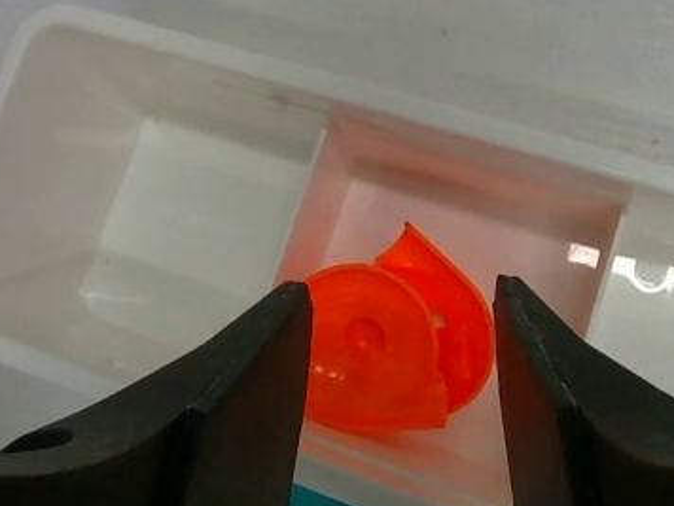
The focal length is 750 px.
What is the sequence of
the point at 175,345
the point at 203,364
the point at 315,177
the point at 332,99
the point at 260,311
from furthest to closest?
1. the point at 175,345
2. the point at 315,177
3. the point at 332,99
4. the point at 260,311
5. the point at 203,364

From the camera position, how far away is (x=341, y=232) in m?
0.246

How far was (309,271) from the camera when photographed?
23.6 centimetres

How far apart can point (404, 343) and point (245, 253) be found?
0.236 ft

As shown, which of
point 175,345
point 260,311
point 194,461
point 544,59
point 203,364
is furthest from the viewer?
point 175,345

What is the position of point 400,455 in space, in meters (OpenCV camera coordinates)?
(0.018, 0.055, 0.208)

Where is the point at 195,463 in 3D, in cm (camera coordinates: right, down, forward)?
(-1.3, 2.0, 7.5)

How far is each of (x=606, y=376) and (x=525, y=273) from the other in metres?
0.141

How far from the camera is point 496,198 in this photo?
228mm

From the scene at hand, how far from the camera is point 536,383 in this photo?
0.297ft

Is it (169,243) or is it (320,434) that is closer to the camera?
(320,434)

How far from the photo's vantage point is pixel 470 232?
9.26 inches

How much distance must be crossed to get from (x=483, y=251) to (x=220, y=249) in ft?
0.290

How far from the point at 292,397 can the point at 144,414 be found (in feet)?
0.124

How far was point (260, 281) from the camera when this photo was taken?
253 millimetres

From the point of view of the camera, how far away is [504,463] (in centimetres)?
22.5

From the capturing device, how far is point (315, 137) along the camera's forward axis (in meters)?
0.234

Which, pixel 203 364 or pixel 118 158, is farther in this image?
pixel 118 158

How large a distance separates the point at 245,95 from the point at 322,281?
0.058m

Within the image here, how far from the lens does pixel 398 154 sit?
0.726 ft

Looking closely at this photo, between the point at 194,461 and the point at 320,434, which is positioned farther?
the point at 320,434

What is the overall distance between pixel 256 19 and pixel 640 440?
232 millimetres

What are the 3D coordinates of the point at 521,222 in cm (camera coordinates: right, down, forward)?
(5.8, -0.9, 23.0)
